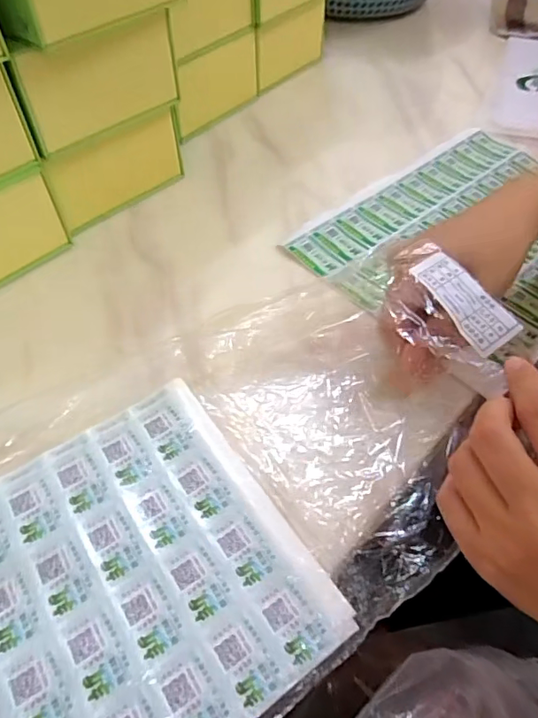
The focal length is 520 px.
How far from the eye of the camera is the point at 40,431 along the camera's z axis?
0.308 metres

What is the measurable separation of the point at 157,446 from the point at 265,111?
15.59 inches

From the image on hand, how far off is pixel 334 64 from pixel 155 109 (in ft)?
0.996

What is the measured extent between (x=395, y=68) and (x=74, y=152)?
0.422 meters

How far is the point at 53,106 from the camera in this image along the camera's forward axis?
13.53 inches

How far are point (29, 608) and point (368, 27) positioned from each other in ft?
2.479

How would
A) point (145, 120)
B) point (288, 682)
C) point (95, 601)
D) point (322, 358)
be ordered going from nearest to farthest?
1. point (288, 682)
2. point (95, 601)
3. point (322, 358)
4. point (145, 120)

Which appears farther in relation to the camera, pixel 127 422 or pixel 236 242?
pixel 236 242

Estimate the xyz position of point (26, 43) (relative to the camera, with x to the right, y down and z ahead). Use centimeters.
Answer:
(-14.1, -18.5, 31.2)

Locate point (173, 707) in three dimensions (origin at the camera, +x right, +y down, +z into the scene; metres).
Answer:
(-0.040, 0.148, 0.226)

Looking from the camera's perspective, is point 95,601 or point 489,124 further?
point 489,124

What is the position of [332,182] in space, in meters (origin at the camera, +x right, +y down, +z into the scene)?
(0.058, -0.159, 0.464)

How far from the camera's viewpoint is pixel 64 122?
1.167ft

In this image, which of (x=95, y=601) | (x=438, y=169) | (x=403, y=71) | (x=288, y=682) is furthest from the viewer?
(x=403, y=71)

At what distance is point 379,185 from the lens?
1.500 ft

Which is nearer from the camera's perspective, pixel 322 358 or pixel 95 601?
pixel 95 601

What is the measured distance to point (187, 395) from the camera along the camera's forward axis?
0.318 metres

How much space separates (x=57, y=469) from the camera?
293mm

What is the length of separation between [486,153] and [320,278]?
24.4 centimetres

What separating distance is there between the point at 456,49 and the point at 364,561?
66.0 cm

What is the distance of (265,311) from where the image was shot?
14.55 inches

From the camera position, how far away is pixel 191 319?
0.375 meters

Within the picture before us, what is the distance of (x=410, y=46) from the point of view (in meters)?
0.664
